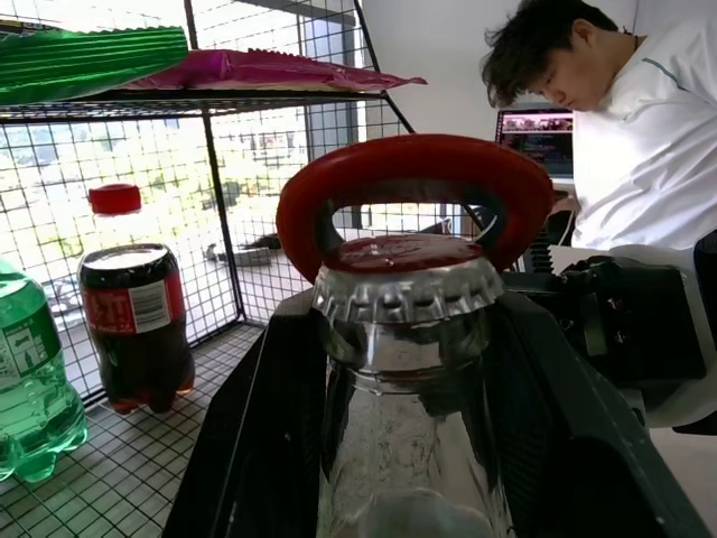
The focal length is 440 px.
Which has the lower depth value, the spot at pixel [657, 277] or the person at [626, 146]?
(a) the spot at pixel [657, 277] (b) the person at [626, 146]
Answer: (a)
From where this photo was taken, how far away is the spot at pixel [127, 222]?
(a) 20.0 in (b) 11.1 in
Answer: (b)
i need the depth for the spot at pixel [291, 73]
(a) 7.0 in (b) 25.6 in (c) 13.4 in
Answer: (a)
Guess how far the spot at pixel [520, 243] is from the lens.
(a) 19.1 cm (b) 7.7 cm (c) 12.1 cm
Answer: (b)
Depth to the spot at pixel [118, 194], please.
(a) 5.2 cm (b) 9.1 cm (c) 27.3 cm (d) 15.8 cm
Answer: (c)
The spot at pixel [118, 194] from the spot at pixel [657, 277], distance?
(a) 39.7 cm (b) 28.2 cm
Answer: (b)
